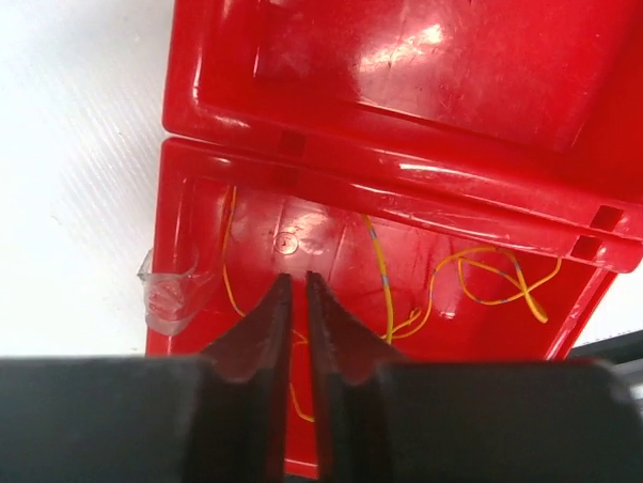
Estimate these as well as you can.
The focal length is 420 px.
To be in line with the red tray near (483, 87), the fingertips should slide 3.0 inches right.
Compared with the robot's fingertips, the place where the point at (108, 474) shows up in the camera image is lower.
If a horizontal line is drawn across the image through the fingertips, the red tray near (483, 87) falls above it.
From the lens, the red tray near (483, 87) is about 6.8 inches away.
